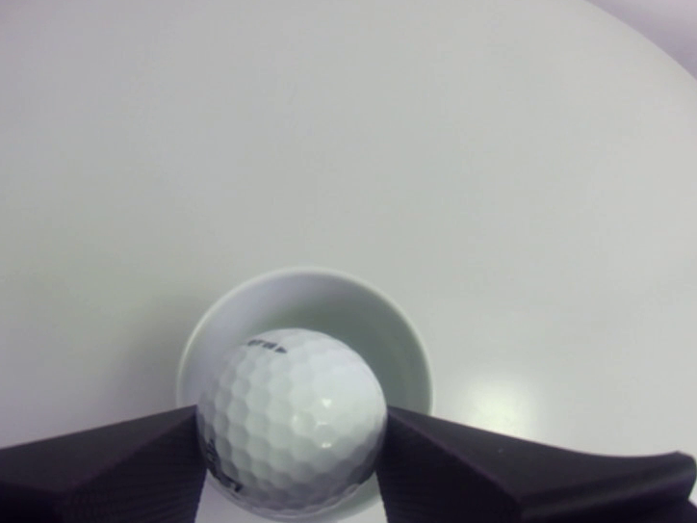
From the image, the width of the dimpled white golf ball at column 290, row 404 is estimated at 5.2 cm.
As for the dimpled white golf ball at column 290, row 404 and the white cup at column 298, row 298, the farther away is the white cup.
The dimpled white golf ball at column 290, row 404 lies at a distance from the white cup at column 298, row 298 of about 4.8 cm.
